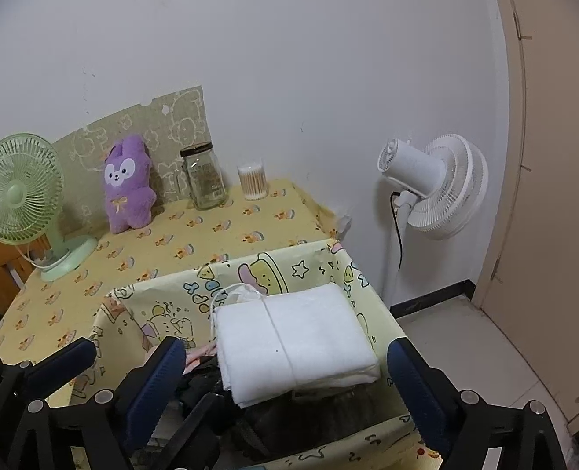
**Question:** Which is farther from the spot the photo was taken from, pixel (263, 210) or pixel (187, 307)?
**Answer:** Pixel (263, 210).

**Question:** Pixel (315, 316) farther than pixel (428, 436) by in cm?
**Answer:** 8.8cm.

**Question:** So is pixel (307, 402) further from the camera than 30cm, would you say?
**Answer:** No.

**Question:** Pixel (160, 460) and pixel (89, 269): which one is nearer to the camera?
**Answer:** Pixel (160, 460).

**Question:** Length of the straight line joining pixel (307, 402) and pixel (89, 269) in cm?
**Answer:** 50.0cm.

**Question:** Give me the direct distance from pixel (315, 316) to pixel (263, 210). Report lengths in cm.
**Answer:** 39.5cm.

